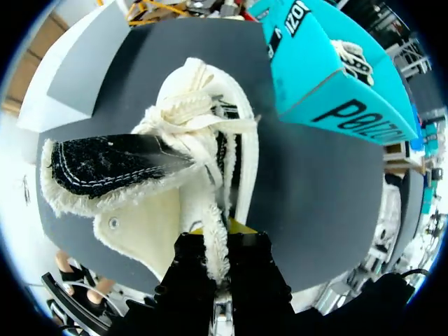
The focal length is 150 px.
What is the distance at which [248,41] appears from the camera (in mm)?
235

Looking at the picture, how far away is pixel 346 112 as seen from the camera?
0.14 metres

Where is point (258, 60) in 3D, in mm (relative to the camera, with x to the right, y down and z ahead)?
(67, -209, 235)

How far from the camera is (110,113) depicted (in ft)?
0.69

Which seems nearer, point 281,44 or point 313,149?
point 281,44

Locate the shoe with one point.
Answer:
(197, 140)

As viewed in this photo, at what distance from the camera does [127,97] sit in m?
0.21

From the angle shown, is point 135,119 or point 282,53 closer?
point 282,53

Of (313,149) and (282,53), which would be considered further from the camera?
(313,149)

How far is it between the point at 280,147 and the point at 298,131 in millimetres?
48

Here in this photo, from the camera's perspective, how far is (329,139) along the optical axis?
23.7cm

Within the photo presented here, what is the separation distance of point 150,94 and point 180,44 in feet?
0.45

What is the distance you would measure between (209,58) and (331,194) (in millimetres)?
355

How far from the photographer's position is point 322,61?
0.10 meters

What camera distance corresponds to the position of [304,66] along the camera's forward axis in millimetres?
131

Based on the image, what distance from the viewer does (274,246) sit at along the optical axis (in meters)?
0.22

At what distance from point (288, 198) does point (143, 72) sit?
36.0 centimetres

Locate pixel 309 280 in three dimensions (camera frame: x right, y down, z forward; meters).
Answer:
(0.200, 0.271, 0.227)
